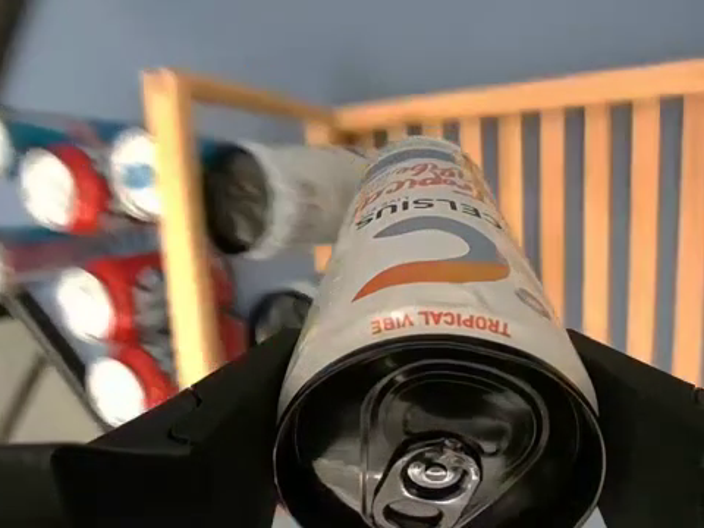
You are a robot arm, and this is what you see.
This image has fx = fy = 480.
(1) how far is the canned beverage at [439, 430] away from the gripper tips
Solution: About 34 mm
